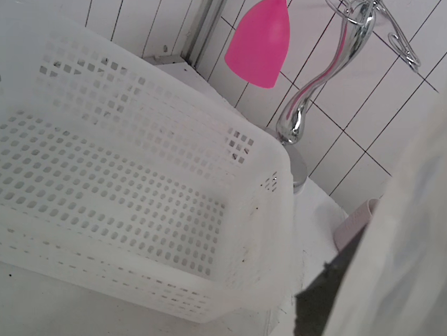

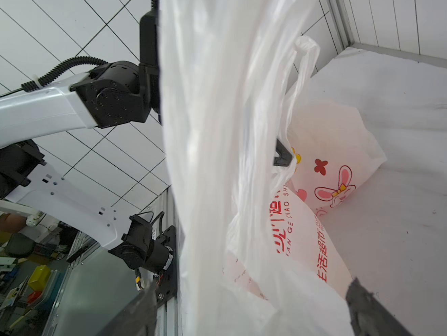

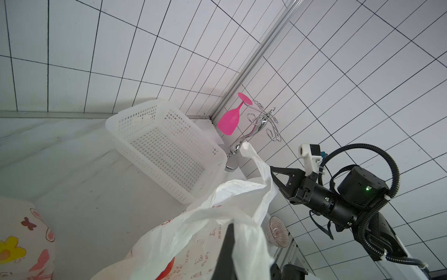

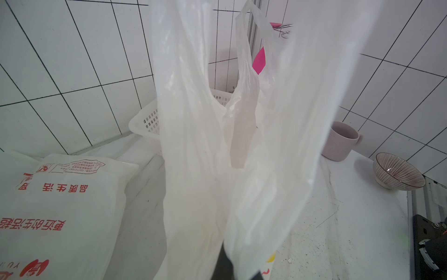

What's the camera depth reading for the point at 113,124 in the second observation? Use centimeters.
Roughly 32.0 cm
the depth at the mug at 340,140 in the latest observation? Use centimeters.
Roughly 45.7 cm
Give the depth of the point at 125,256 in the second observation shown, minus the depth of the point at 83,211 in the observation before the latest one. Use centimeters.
16.6 cm
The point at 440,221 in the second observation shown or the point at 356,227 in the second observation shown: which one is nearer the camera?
The point at 440,221 in the second observation shown
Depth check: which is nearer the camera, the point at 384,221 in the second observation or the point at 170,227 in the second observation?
The point at 384,221 in the second observation
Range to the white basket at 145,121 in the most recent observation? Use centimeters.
Roughly 38.9 cm
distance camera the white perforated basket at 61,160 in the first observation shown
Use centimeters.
Roughly 44.7 cm
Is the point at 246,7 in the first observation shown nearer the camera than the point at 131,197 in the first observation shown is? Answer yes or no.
No
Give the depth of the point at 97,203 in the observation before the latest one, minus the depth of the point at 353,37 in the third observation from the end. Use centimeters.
-26.4 cm
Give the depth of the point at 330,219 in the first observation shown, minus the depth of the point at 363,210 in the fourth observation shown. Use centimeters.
22.5 cm
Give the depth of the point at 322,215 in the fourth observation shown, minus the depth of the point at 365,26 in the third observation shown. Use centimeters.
-17.3 cm
